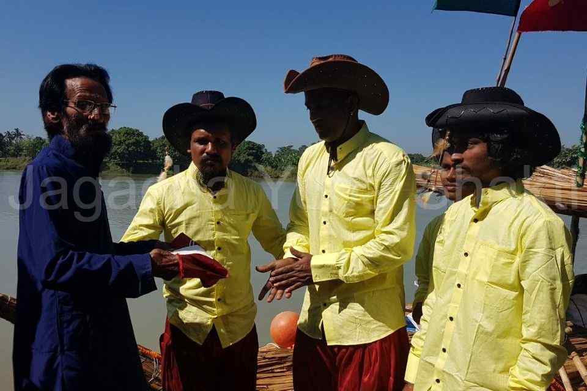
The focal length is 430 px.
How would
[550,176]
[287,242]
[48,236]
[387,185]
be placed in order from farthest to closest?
1. [550,176]
2. [287,242]
3. [387,185]
4. [48,236]

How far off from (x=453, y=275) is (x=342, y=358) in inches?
32.0

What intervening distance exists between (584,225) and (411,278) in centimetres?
819

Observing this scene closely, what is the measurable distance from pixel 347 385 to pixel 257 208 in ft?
3.90

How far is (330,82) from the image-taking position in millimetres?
2285

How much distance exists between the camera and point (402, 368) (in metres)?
2.23

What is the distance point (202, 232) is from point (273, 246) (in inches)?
20.1

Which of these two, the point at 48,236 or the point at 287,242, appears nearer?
the point at 48,236

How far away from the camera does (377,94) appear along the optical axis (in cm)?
241

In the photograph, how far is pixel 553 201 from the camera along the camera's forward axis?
345 centimetres

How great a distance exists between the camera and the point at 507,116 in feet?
5.32

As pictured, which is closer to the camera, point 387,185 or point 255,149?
point 387,185

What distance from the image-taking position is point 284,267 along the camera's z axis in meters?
2.25

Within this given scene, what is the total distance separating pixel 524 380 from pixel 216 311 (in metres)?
1.65

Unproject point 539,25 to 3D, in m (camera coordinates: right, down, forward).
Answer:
(2.04, -1.41, 3.55)

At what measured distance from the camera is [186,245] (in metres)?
2.35

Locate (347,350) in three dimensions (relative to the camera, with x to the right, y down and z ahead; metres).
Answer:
(0.28, 0.81, 2.21)

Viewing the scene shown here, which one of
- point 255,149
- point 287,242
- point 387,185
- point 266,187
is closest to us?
point 387,185

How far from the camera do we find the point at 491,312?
5.12 ft

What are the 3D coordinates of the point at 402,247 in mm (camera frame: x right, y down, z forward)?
(535, 253, 2088)

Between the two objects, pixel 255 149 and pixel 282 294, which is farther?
pixel 255 149

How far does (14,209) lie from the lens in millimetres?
17172

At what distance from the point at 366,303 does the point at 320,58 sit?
1.33m
